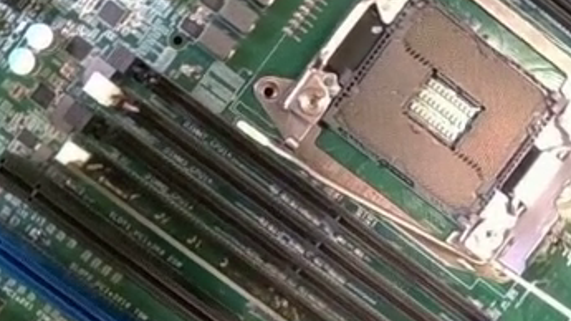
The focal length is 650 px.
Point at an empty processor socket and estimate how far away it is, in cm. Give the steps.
Pixel: (439, 106)
Edge pixels: (372, 52), (515, 164)
Size in pixels = √((515 − 372)² + (164 − 52)²) = 182 px
Physical size ≈ 5.8 cm
Distance from the camera = focal length × physical size / size in pixels = 650 × 5.8 / 182 = 20.7 cm
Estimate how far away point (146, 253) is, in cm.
20.4
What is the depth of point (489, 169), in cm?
20.5
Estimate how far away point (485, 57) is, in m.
0.204
